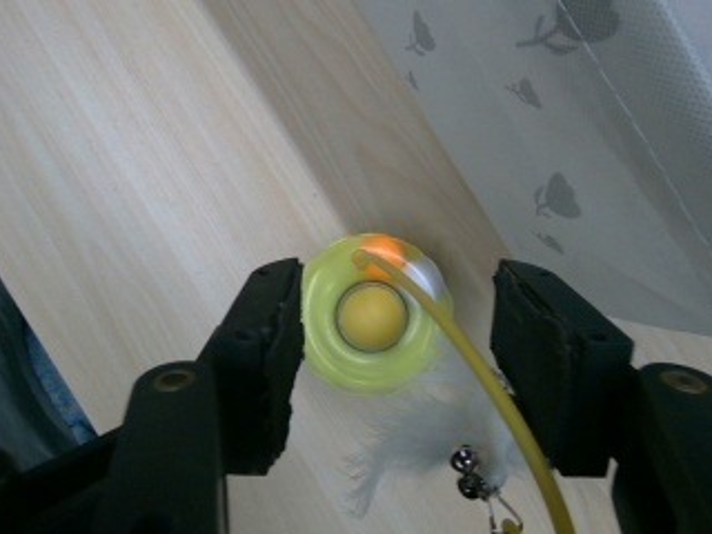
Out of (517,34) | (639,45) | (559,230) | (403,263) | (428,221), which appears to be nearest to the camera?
(639,45)

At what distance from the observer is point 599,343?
0.07m

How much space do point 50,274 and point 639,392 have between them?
13.42 inches

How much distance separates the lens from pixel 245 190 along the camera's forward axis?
305 mm

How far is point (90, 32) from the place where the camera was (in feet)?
1.00

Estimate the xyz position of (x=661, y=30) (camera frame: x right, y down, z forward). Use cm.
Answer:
(6.5, -5.0, 10.1)

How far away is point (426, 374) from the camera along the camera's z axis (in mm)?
302

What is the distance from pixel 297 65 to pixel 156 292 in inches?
6.64

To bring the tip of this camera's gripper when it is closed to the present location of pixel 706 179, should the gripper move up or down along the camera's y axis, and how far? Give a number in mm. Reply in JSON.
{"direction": "up", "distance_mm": 27}

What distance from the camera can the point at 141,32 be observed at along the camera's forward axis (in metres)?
0.30

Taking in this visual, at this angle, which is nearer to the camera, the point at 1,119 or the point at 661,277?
the point at 661,277

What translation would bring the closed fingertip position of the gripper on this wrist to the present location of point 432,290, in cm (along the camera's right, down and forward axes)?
(3.1, 0.6, 13.8)

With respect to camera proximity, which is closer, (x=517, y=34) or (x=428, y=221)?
(x=517, y=34)

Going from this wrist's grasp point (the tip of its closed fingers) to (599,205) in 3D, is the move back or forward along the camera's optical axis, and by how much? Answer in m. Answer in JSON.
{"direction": "forward", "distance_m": 0.051}

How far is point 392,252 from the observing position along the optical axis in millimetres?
250

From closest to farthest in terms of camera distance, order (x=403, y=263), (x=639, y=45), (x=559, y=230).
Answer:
(x=639, y=45)
(x=559, y=230)
(x=403, y=263)

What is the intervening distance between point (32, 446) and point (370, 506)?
0.24 metres

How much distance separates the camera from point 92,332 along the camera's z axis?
1.021 ft

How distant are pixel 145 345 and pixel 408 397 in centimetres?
17.1

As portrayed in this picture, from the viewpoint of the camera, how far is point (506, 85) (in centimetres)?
17.1

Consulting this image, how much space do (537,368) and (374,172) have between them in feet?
0.76

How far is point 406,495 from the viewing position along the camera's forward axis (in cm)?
30.8

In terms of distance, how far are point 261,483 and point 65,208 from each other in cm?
21.8

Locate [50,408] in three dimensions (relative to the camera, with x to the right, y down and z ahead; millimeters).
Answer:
(-221, 102, 347)

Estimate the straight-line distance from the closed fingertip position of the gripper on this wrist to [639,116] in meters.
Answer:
0.08

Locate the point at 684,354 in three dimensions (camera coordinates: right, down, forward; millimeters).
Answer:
(204, 55, 299)
